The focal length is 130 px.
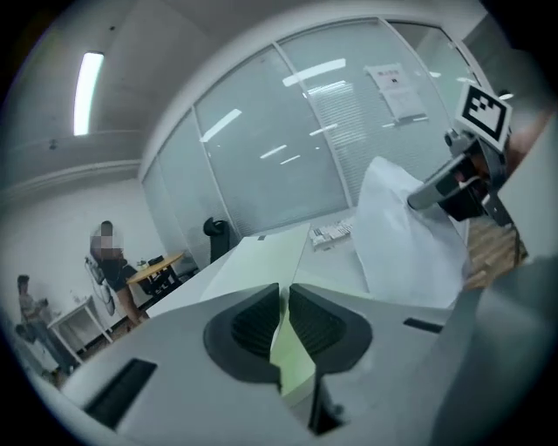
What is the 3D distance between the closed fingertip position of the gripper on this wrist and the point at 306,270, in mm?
317

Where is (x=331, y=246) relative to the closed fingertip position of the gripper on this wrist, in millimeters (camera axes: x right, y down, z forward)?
(180, 41, 358)

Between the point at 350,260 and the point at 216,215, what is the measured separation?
1367mm

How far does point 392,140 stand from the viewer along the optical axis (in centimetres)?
67.2

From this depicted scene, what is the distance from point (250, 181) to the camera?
111.5 cm

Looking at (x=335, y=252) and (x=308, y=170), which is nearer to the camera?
(x=335, y=252)

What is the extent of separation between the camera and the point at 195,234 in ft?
5.234

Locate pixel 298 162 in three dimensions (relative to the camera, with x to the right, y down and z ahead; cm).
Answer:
(13.0, -44.4, 94.2)

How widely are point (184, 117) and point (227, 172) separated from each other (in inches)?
41.67

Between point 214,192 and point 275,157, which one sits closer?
point 275,157

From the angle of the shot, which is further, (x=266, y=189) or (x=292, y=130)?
(x=266, y=189)

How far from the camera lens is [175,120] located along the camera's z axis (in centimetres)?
119.3

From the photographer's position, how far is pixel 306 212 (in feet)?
3.391

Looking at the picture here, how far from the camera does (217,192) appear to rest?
4.144 ft

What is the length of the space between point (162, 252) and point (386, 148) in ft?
11.878

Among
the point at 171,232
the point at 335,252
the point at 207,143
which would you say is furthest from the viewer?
the point at 171,232

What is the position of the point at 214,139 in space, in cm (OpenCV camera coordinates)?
(-66.2, -81.2, 111.0)

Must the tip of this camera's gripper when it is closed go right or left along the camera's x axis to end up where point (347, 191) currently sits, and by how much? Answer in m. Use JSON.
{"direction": "right", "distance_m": 0.465}

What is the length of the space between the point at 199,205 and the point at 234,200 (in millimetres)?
549

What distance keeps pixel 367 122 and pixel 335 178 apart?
0.480m

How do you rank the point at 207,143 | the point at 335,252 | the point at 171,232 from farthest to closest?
the point at 171,232
the point at 207,143
the point at 335,252

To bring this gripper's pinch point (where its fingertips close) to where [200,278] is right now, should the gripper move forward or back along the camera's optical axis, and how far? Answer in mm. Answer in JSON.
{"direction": "forward", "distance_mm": 482}

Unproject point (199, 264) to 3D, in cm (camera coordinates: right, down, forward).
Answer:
(-126.4, 67.1, 178.3)

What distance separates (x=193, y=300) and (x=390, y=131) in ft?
4.804

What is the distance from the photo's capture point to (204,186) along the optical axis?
51.55 inches

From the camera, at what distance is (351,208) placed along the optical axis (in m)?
0.866

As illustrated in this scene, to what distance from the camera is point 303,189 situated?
0.990 metres
